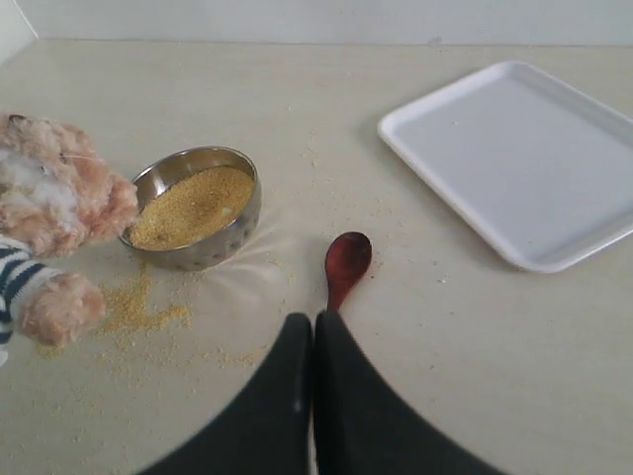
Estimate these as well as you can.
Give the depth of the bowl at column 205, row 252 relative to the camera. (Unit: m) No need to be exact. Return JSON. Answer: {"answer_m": 0.41}
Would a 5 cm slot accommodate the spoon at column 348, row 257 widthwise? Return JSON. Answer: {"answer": true}
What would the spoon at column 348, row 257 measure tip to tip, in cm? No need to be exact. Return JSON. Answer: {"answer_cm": 6}
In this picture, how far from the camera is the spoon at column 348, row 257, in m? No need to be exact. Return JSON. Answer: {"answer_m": 0.43}
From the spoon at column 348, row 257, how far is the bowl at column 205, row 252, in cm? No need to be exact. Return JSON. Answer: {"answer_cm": 12}
